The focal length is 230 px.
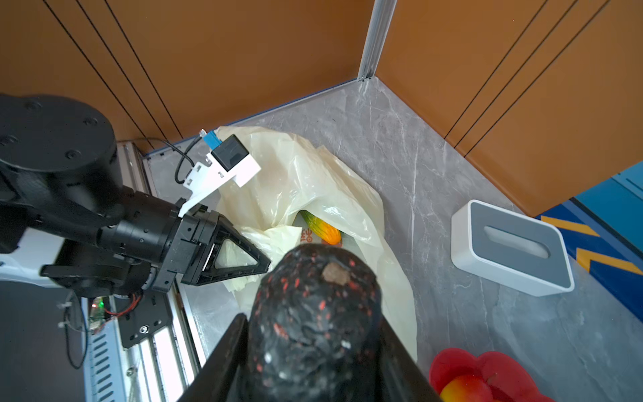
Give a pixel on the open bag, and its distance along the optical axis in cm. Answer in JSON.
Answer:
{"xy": [313, 181], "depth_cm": 29.5}

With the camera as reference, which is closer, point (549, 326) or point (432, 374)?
point (432, 374)

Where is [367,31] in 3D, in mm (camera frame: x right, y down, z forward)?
(164, -462, 683)

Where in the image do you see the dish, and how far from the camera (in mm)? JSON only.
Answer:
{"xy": [452, 362], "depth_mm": 339}

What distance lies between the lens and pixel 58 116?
0.471ft

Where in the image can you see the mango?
[322,228]

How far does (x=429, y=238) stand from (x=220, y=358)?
1.638 ft

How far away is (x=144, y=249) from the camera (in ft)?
0.660

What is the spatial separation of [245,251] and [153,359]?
265mm

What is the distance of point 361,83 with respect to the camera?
72.8 cm

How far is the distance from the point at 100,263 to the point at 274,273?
0.332 m

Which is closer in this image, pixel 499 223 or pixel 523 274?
pixel 523 274

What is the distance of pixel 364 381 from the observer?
0.065 metres

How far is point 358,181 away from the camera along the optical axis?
0.416m

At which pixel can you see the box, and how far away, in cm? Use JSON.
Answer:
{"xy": [511, 247], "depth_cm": 41.7}

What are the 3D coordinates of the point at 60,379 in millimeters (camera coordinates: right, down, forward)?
(-366, 251, 326)

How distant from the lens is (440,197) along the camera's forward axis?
20.94 inches

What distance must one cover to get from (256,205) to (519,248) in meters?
0.481

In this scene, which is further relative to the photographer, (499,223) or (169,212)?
(499,223)

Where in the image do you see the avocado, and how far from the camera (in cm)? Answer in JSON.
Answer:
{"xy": [313, 313], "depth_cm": 6.1}

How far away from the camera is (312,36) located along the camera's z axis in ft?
1.951

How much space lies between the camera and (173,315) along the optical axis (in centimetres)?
37.8
